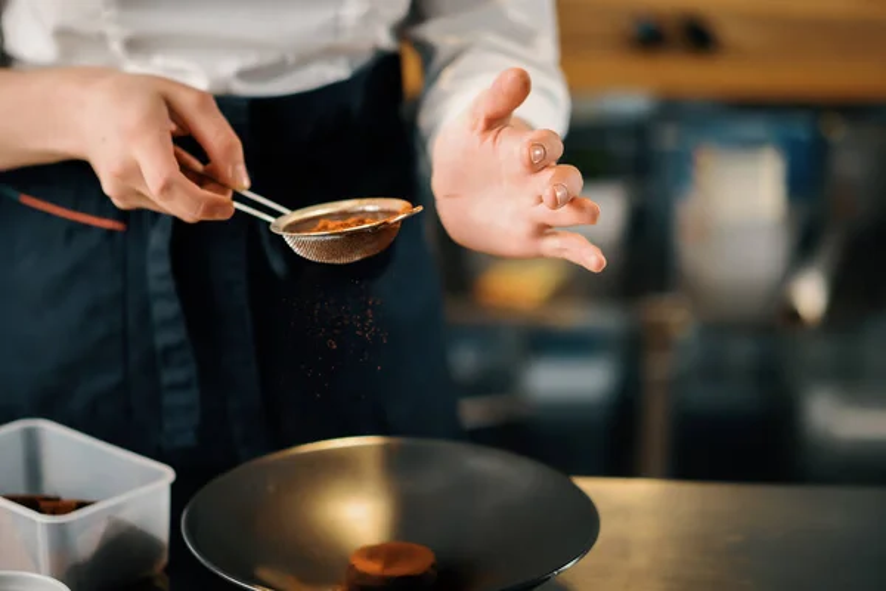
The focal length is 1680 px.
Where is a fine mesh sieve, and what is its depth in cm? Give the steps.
Location: (334, 210)
Edges: (183, 163), (396, 234)
Size in pixels = √((396 − 183)² + (234 − 163)²) = 225 px
Real size ≈ 13.5 cm
Depth = focal length × real size ÷ size in pixels = 1680 × 13.5 ÷ 225 = 100.8 cm
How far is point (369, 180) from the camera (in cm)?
117.9
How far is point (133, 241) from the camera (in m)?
1.13
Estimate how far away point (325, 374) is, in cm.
104.7
